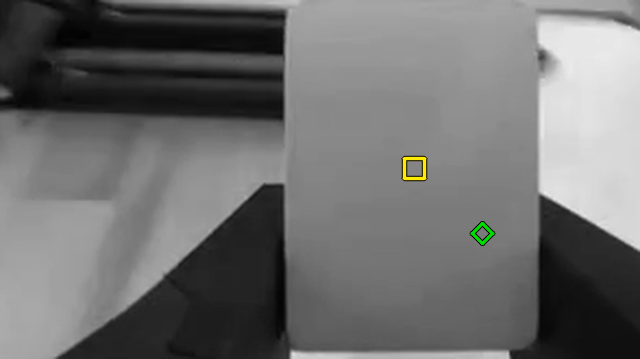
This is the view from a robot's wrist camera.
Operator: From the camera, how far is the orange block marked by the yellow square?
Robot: around 8.7 centimetres
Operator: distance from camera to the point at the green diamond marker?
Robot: around 8.6 centimetres
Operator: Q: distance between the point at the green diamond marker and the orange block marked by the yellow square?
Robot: around 1.1 centimetres
